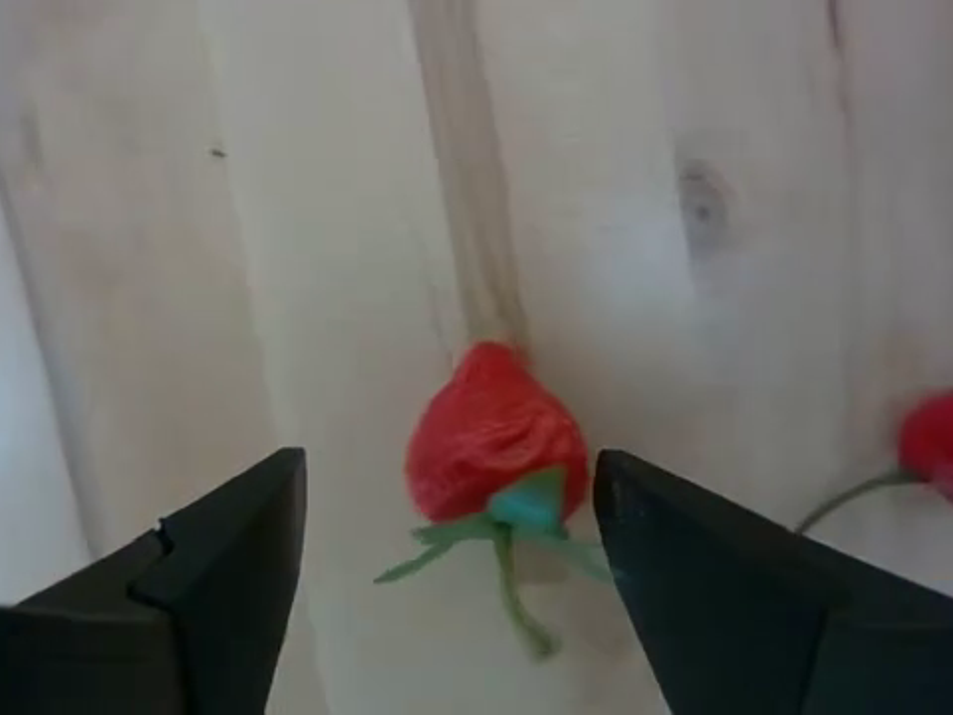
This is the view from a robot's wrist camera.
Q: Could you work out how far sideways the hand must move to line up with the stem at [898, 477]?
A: Right: 8.3 centimetres.
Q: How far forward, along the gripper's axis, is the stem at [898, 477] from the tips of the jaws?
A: 0.7 centimetres.
